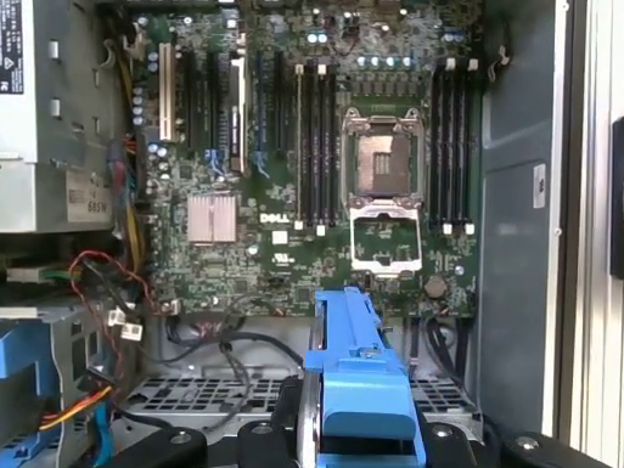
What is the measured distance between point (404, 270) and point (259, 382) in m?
0.172

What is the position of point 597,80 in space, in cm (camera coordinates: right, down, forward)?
(28.2, -15.1, 47.2)

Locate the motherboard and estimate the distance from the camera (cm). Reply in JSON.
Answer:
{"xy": [318, 151], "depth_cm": 44.2}

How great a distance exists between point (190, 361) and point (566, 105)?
1.253 feet

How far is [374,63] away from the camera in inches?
17.04

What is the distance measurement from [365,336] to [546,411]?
233 mm

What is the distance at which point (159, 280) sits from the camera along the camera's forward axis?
442mm

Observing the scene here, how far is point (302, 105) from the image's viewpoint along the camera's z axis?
0.439 metres

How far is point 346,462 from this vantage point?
0.091 metres

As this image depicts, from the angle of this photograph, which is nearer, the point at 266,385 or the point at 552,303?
the point at 552,303

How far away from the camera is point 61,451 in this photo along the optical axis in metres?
0.318

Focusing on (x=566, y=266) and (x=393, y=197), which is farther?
(x=393, y=197)

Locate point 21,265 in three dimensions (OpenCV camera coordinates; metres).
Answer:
(-0.227, 0.025, 0.366)

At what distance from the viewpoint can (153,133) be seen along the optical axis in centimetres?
43.9

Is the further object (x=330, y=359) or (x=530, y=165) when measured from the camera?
(x=530, y=165)

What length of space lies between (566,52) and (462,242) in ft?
0.640

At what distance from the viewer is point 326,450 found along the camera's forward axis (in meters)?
0.094

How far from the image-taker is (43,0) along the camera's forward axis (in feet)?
1.004
